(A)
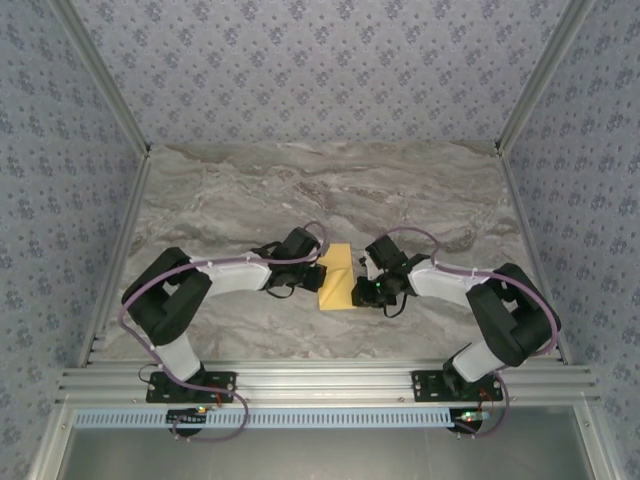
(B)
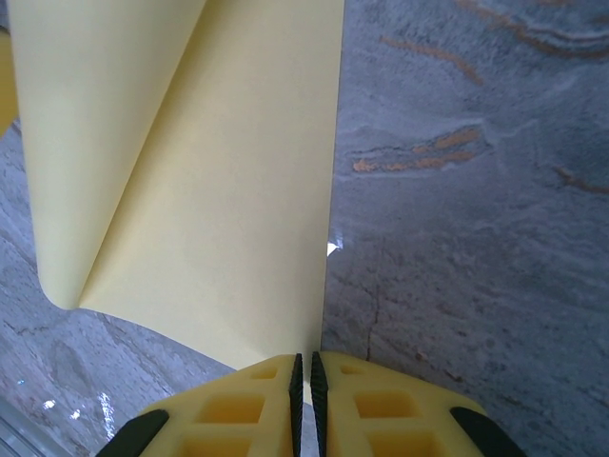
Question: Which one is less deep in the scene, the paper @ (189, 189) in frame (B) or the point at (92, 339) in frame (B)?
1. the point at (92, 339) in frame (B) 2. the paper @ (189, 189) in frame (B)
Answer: 2

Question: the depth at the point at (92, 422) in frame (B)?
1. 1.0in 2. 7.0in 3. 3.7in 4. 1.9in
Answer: 2

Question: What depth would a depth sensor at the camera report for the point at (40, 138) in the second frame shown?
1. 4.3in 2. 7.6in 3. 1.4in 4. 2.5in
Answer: 1

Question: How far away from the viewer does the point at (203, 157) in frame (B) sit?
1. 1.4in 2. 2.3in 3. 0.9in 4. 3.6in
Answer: 4

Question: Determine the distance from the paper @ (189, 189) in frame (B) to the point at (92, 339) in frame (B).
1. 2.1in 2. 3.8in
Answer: 2

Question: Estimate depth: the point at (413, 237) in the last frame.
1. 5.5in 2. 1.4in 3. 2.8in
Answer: 3

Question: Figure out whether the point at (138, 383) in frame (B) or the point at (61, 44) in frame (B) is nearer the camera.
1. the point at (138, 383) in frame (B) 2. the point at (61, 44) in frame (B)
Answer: 2

